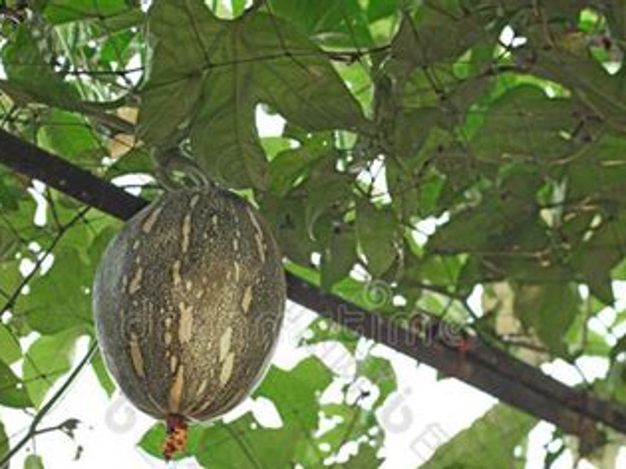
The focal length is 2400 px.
(1) How long is the hanging gourd near (189, 305) from one end to the other? Tell me briefly.
Solution: Somewhere around 0.20 m.
(2) The hanging gourd near (189, 305): how wide? Tell me briefly.
Solution: roughly 0.13 m
(3) Camera-to-hanging gourd near (189, 305) range? Tell me briefly.
Solution: 1.66 m from the camera.
